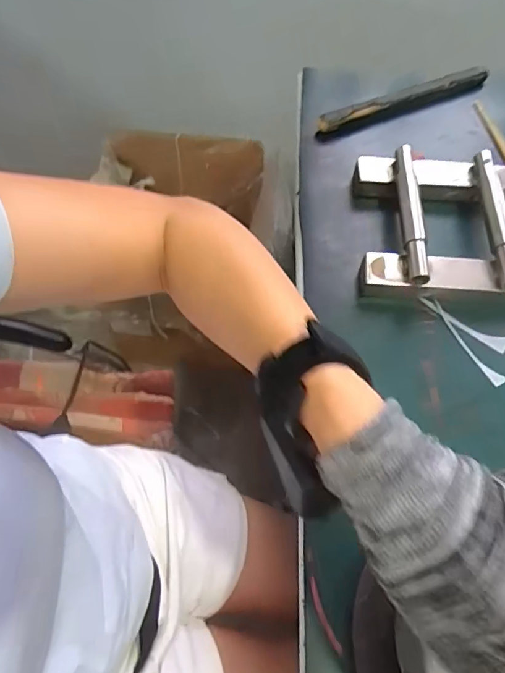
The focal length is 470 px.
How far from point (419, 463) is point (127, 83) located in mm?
1165

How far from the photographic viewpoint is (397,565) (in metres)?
0.178

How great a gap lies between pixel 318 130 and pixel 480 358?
13.26 inches

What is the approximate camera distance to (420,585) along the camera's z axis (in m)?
0.174

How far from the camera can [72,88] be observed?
114.2cm

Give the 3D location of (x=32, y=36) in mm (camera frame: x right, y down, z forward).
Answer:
(-462, -632, 998)

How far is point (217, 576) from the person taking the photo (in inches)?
20.48

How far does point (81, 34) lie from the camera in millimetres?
980

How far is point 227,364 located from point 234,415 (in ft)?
0.506

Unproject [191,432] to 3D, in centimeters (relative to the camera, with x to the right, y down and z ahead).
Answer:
(-14.3, 22.8, 112.8)

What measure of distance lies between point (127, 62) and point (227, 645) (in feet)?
3.610

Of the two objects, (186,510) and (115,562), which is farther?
(186,510)

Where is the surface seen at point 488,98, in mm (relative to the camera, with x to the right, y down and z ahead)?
(499, -502, 974)

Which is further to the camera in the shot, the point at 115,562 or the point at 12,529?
the point at 115,562

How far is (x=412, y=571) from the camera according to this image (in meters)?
0.175

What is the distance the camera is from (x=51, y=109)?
1224 mm

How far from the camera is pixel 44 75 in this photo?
3.672 feet

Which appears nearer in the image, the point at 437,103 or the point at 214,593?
the point at 214,593

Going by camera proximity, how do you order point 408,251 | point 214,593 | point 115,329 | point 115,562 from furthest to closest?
point 115,329, point 214,593, point 408,251, point 115,562

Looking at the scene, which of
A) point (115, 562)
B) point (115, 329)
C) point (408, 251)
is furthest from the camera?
point (115, 329)

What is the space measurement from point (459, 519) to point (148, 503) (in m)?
0.431

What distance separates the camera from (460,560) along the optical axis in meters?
0.170

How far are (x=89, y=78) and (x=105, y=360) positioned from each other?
777 mm
